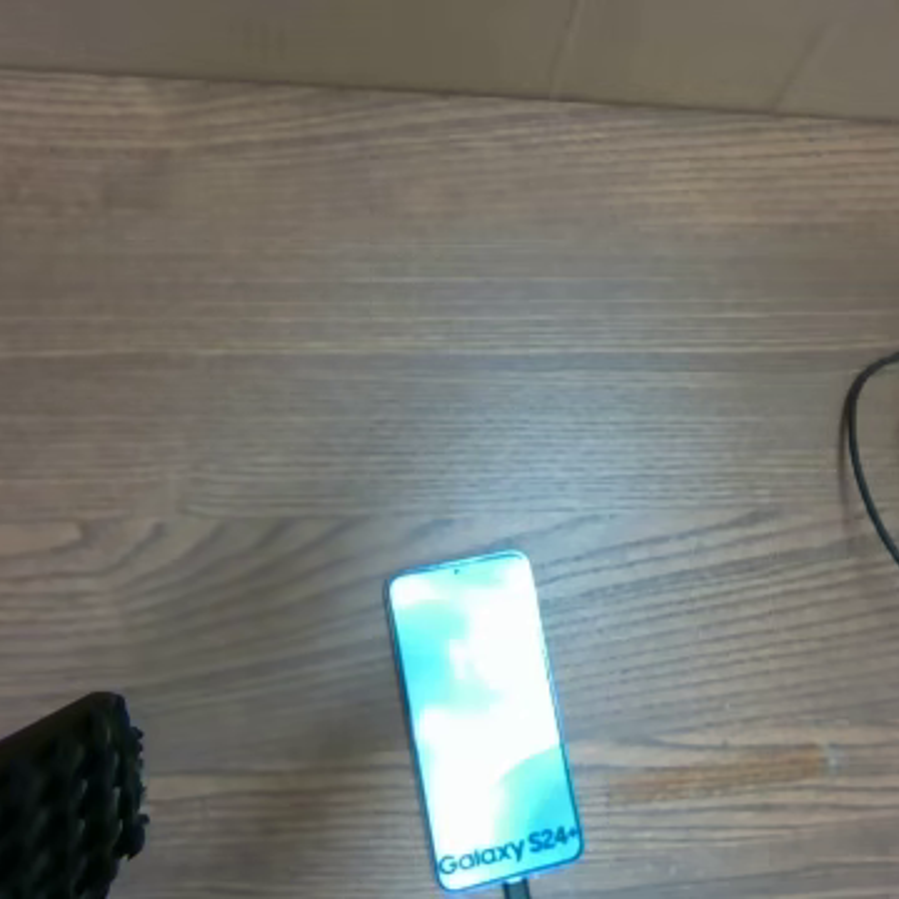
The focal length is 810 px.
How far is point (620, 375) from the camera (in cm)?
47.1
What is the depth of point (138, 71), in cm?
45.8
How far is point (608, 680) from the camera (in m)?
0.43
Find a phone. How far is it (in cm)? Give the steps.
Pixel: (465, 608)
Edge pixels: (410, 734), (555, 706)
Size in pixels = √((555 − 410)² + (734 − 706)²) = 148 px
Physical size ≈ 7.5 cm
Depth = focal length × physical size ÷ size in pixels = 810 × 7.5 ÷ 148 = 41.0 cm
